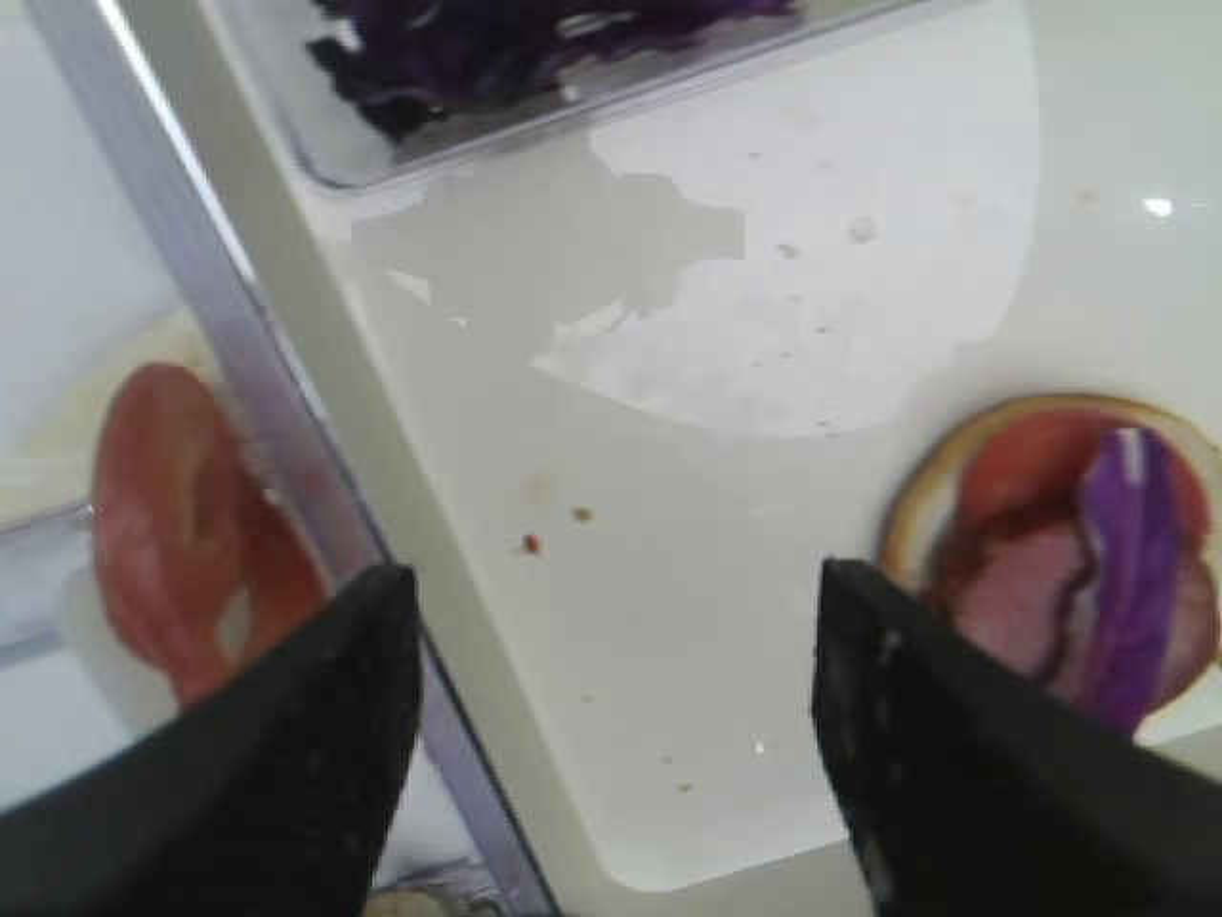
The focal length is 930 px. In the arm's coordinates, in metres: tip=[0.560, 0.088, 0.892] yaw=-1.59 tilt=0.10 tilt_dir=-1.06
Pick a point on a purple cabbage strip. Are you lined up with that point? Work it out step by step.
Purple cabbage strip: at (1131, 516)
Going straight down, the gripper lands at: (574, 390)
Error right in the image ≈ 0.115 m
Error up in the image ≈ -0.020 m
Image right, in the arm's axes = (cos(yaw), sin(yaw)) = (cos(-1.59), sin(-1.59)) = (-0.019, -1.000)
Image up, in the arm's axes = (-sin(yaw), cos(yaw)) = (1.000, -0.019)
Move = error right · image right + error up · image up = 0.115 · (-0.019, -1.000) + (-0.020) · (1.000, -0.019) = (-0.022, -0.115) m
Goal = tip + move = (0.560, 0.088) + (-0.022, -0.115) = (0.538, -0.027) m
Distance to move = √((-0.022)² + (-0.115)²) = 0.117 m
Lined up (within 0.02 m)? 0.117 ≥ 0.02, so no
